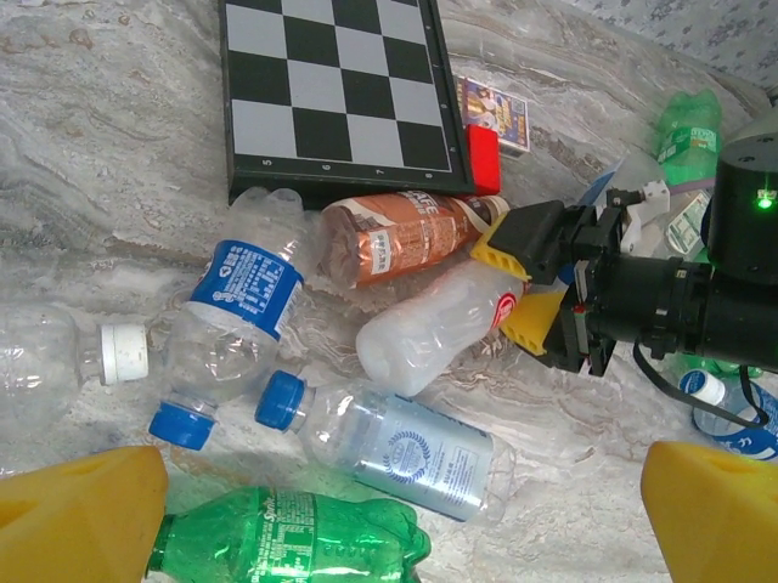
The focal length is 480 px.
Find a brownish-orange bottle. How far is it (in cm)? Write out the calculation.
Position in the image: (401, 233)
Edges: (409, 191), (419, 268)
Span in pixels = √((419 − 409)² + (268 − 191)²) = 78 px
Real span ≈ 5.4 cm
Distance = focal length × real span / span in pixels = 480 × 5.4 / 78 = 33.2 cm
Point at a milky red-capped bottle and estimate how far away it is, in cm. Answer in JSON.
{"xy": [438, 326], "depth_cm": 30.3}
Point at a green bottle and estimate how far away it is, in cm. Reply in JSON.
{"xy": [292, 541], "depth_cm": 23.2}
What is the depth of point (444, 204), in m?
0.342
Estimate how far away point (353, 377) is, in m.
0.332
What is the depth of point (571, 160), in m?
0.493
